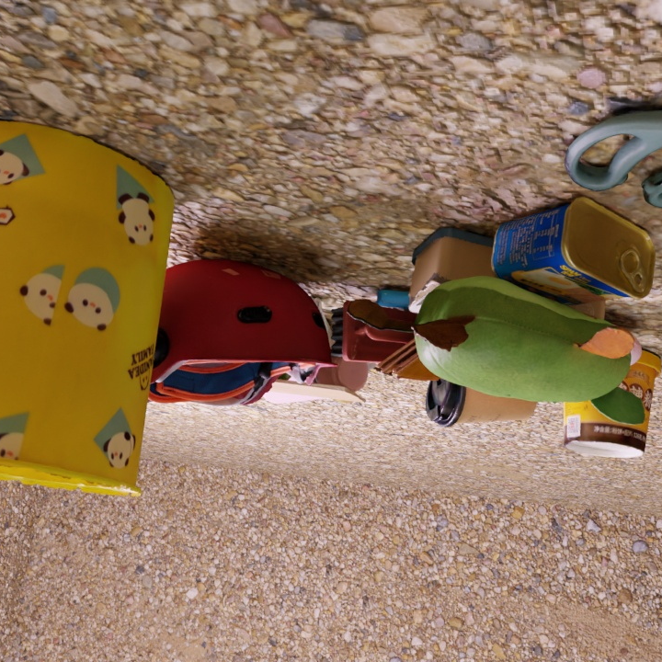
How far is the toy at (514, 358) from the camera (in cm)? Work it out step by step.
Edges: (347, 307), (644, 407)
Actual span across the line of sight ~ 24.8 cm
Apparent span = sqrt((644 - 347)**2 + (407 - 307)**2) = 313 px
Focal length ~ 840 px
Depth = focal length * actual span / apparent span = 840 * 24.8 / 313 = 66.6 cm
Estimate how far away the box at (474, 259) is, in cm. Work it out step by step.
Edges: (409, 285), (606, 304)
Actual span across the line of sight ~ 17.7 cm
Apparent span = sqrt((606 - 409)**2 + (304 - 285)**2) = 198 px
Depth = focal length * actual span / apparent span = 840 * 17.7 / 198 = 75.1 cm
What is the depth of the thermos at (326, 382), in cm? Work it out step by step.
Edges: (274, 383), (366, 381)
Actual span across the line of sight ~ 13.2 cm
Apparent span = sqrt((366 - 274)**2 + (383 - 381)**2) = 92 px
Depth = focal length * actual span / apparent span = 840 * 13.2 / 92 = 120.5 cm
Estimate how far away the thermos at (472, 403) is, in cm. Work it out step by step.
Edges: (427, 388), (533, 414)
Actual span across the line of sight ~ 14.5 cm
Apparent span = sqrt((533 - 427)**2 + (414 - 388)**2) = 109 px
Depth = focal length * actual span / apparent span = 840 * 14.5 / 109 = 111.7 cm
